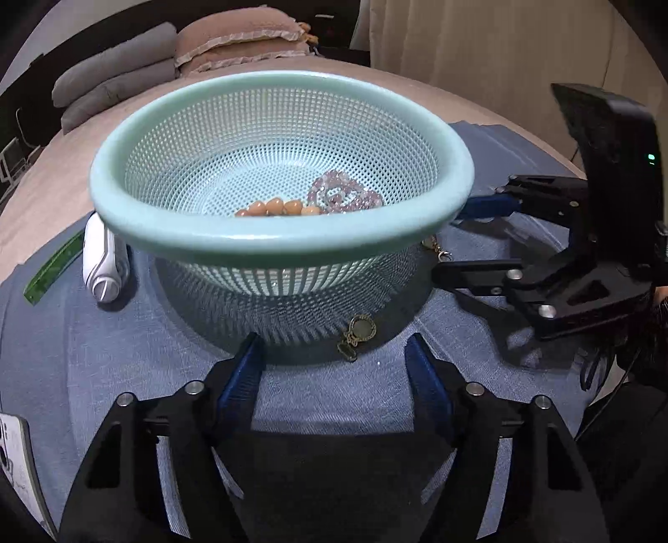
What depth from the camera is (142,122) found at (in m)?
0.107

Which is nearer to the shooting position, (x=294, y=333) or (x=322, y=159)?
(x=294, y=333)

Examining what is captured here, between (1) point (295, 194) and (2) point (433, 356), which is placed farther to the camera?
(1) point (295, 194)

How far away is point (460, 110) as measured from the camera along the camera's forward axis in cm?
44.4

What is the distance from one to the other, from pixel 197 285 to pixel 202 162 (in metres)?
0.105

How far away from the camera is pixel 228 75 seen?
149mm

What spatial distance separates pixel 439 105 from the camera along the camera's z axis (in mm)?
438

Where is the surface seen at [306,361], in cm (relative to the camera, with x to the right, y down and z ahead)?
(-1.2, 4.1, 11.2)

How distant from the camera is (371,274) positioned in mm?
145

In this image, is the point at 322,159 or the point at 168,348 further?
the point at 322,159

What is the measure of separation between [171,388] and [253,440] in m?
0.047

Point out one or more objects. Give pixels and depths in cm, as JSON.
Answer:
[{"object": "small brass pendant", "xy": [357, 334], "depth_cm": 12.0}, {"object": "green basket", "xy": [267, 247], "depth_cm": 5.8}]

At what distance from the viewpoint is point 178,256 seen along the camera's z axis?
2.30 inches

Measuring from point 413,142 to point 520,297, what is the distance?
11.4 centimetres

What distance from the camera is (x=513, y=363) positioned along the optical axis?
11.3 centimetres

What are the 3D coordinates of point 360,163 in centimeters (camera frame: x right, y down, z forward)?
(2.2, -8.5, 19.0)

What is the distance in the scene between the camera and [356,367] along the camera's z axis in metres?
0.112

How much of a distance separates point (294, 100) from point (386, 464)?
0.245 metres
